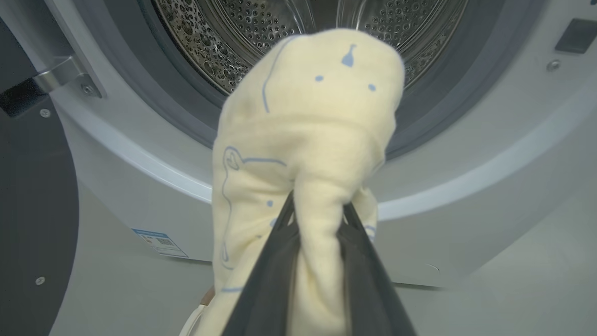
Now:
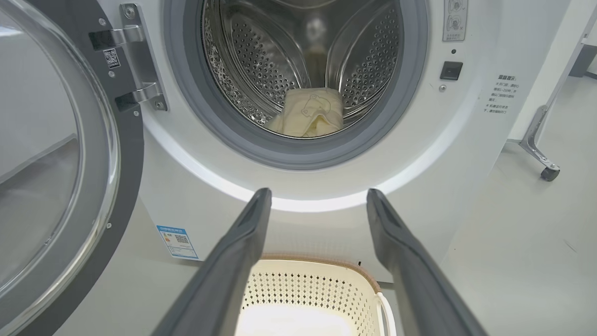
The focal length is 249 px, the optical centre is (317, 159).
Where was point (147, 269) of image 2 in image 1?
[134, 267]
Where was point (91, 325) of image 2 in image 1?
[79, 335]
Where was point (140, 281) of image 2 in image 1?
[127, 282]
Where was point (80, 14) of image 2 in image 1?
out of view
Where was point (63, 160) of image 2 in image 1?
out of view
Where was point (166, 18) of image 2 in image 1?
out of view
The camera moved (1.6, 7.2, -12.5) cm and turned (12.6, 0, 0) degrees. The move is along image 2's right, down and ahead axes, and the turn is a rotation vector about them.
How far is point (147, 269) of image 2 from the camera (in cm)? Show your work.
Same point in image 1: (134, 267)
Lens distortion: small
With the camera's turn undone = (134, 267) rotated by (-12.6, 0, 0) degrees = (109, 340)
Shift in y = 340 - 269 = 71 px
Pixels from centre = 340 - 159 = 181 px
Depth = (focal length * move down - pixels from centre * move ahead) / shift = (249 * 7.2 - 181 * (-12.5)) / 71 = (1792.8 - (-2262.5)) / 71 = 4055.3 / 71 = 57.1 cm
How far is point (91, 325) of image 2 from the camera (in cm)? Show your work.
Same point in image 1: (79, 335)
Lens distortion: too large to triangulate
Depth by eye: about 46.6 cm
